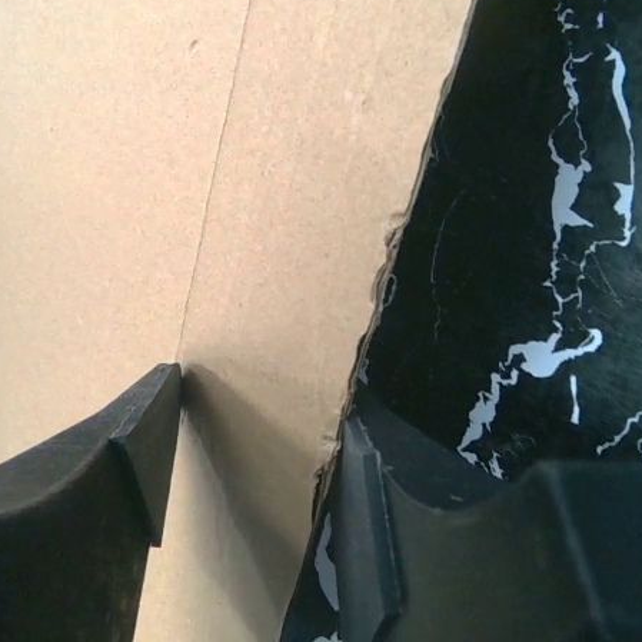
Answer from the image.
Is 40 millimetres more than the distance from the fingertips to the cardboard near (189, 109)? No.
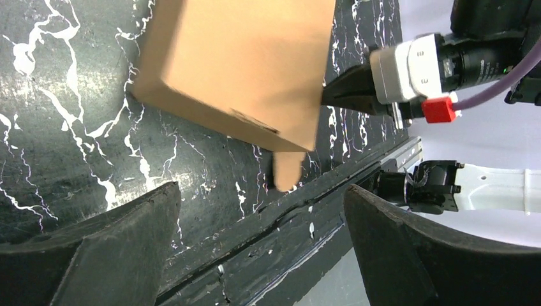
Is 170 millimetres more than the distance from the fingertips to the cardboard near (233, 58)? Yes.
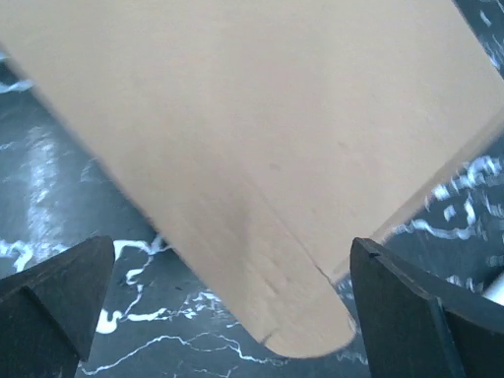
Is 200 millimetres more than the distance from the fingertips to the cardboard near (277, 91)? Yes.
